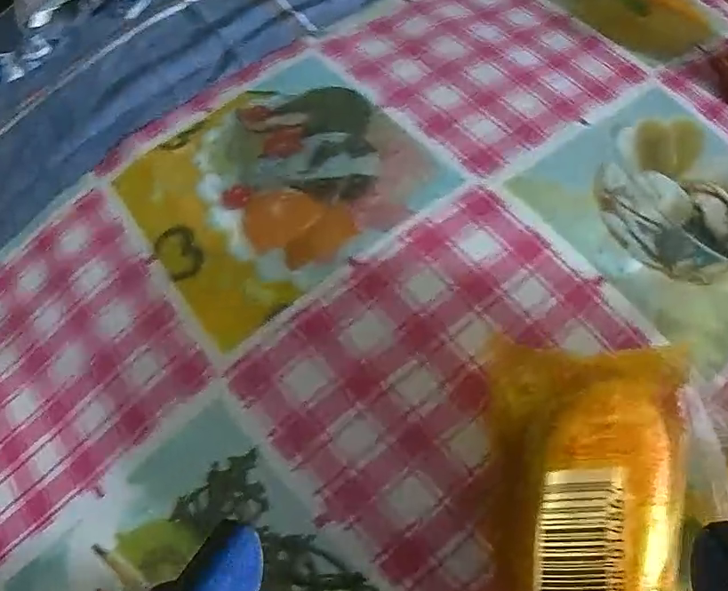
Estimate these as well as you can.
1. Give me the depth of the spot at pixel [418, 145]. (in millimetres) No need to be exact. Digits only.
225
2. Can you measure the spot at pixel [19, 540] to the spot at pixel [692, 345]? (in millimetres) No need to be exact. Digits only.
263
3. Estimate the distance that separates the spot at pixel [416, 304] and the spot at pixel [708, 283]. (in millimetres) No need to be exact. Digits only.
117
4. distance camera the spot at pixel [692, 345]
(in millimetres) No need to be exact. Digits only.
174
